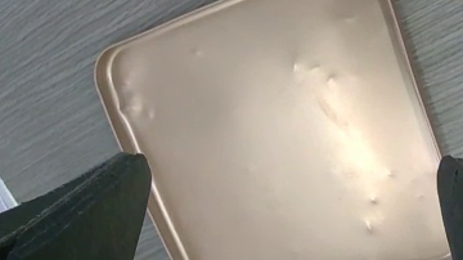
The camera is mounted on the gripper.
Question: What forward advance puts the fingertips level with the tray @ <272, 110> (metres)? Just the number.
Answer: 0.102

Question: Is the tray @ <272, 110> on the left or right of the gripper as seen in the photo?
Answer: left

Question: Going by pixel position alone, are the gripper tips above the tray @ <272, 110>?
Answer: no

